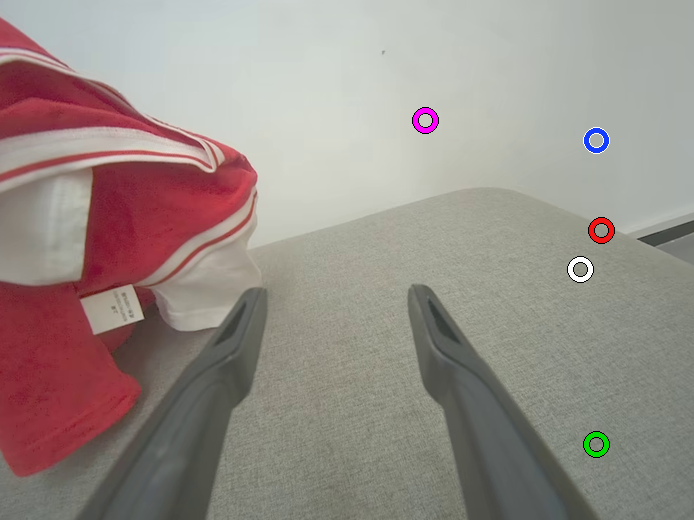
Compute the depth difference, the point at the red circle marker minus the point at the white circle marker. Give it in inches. by 2.8 inches
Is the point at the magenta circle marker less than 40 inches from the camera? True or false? True
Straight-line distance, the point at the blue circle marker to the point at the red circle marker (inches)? 18.8 inches or so.
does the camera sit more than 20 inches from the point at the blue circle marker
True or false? True
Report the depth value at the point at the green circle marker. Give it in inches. About 6.8 inches from the camera.
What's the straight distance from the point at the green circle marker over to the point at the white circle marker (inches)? They're about 6.5 inches apart.
